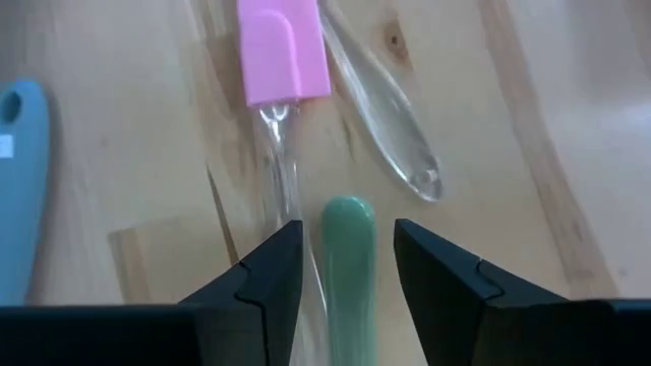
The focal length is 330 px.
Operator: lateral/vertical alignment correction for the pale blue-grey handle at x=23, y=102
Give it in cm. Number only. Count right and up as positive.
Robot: (-12.1, +4.0)
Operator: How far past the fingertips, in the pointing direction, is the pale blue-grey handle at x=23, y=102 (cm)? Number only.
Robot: 2.7
